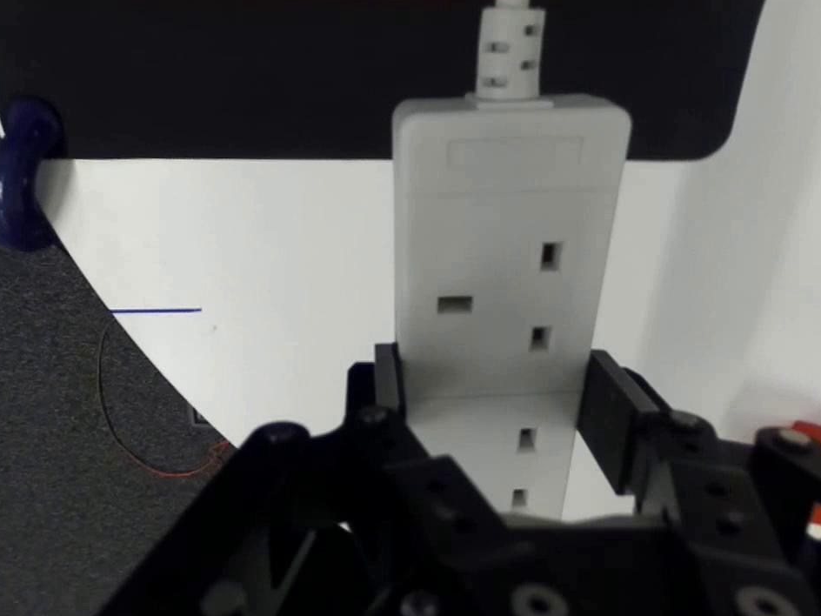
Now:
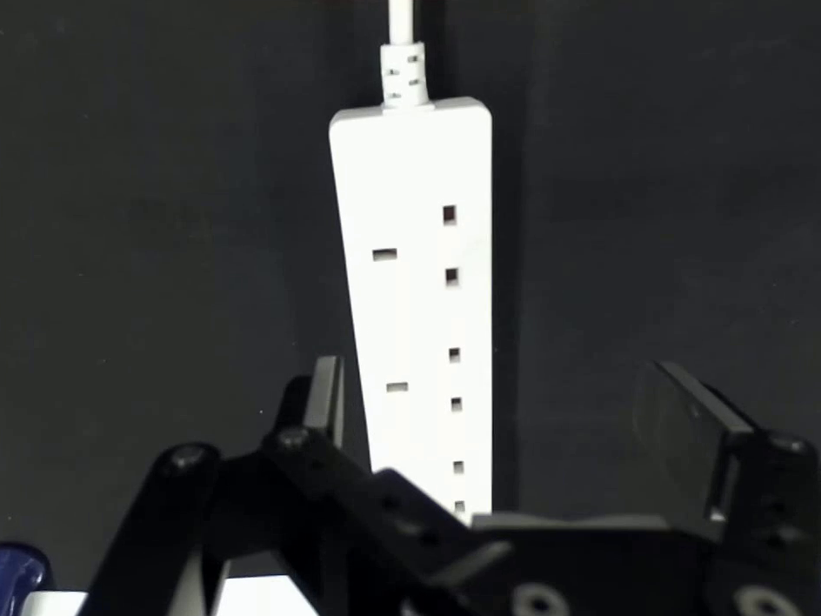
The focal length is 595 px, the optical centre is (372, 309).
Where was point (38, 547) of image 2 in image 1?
[53, 104]
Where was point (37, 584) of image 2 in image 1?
[50, 146]
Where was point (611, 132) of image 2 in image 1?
out of view
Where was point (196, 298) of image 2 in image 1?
out of view
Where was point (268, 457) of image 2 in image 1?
on the gripper
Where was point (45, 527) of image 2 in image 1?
[62, 83]
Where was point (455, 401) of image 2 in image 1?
out of view
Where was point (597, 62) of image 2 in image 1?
out of view
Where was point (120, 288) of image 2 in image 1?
out of view
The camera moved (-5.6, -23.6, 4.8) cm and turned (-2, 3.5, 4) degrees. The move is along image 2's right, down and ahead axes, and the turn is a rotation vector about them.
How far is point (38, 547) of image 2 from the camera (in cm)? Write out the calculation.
In image 1: (53, 104)
Lens distortion: small
Without the rotation = (53, 104) rotated by (2, -3.5, -4) degrees = (-15, 98)
Shift in y = 98 - 547 = -449 px
Pixels from centre = 98 - 309 = -211 px
Depth = (focal length * move down - pixels from centre * move ahead) / shift = (595 * (-23.6) - (-211) * 4.8) / (-449) = (-14042 - (-1012.8)) / (-449) = -13029.2 / (-449) = 29.0 cm
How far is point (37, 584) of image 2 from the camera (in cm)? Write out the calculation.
In image 1: (50, 146)
Lens distortion: small
Without the rotation = (50, 146) rotated by (2, -3.5, -4) degrees = (-14, 142)
Shift in y = 142 - 584 = -442 px
Pixels from centre = 142 - 309 = -167 px
Depth = (focal length * move down - pixels from centre * move ahead) / shift = (595 * (-23.6) - (-167) * 4.8) / (-442) = (-14042 - (-801.6)) / (-442) = -13240.4 / (-442) = 30.0 cm
